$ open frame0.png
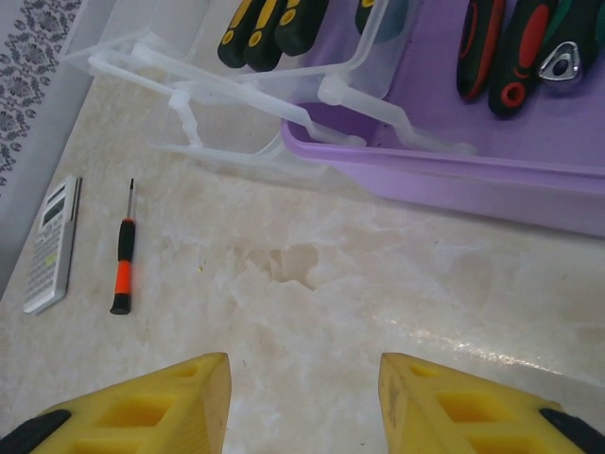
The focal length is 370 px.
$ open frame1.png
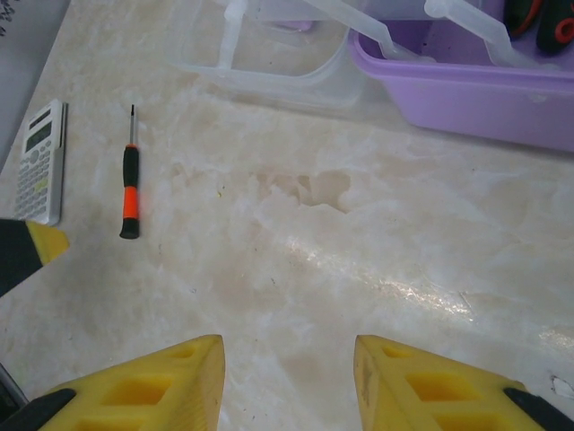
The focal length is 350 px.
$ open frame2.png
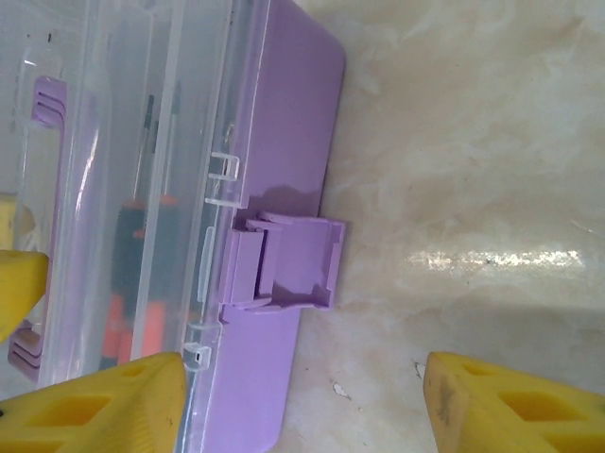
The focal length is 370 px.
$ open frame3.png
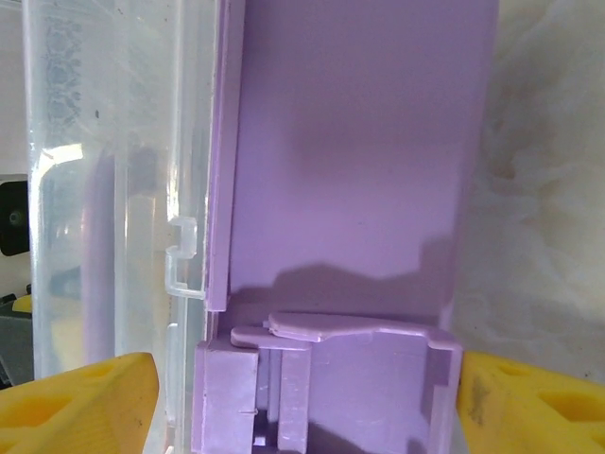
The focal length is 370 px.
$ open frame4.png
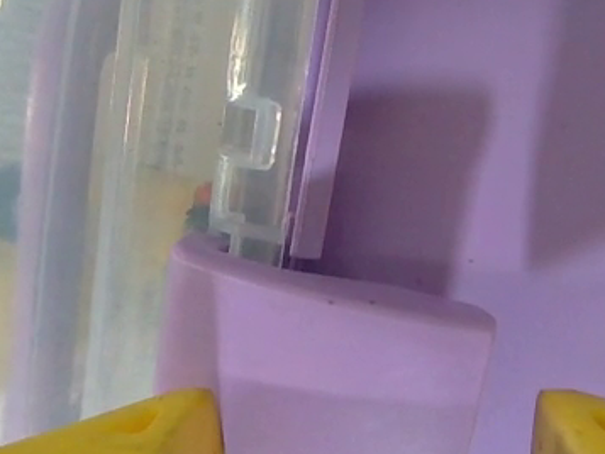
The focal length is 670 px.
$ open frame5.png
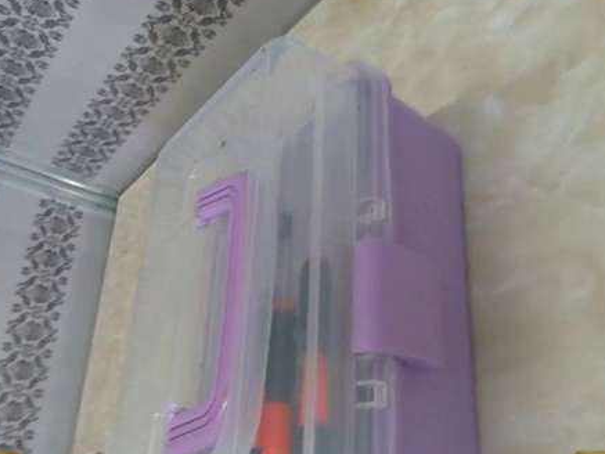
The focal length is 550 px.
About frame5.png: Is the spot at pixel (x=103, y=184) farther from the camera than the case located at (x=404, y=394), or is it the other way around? spot at pixel (x=103, y=184)
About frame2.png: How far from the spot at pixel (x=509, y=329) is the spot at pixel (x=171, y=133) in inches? 6.3
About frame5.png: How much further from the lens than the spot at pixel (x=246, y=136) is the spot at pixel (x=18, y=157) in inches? 23.2
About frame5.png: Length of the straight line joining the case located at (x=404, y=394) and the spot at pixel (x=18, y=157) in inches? 31.9
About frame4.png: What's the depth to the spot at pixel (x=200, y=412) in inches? 3.5
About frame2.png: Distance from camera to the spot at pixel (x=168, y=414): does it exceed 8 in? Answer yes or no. No
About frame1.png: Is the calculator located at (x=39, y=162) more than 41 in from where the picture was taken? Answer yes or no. No
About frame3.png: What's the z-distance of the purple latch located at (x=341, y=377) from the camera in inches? 3.3
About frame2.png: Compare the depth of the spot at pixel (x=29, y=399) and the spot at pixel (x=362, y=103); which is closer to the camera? spot at pixel (x=29, y=399)
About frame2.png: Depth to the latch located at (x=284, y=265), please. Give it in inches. 7.2
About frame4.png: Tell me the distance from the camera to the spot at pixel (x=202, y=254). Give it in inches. 3.4
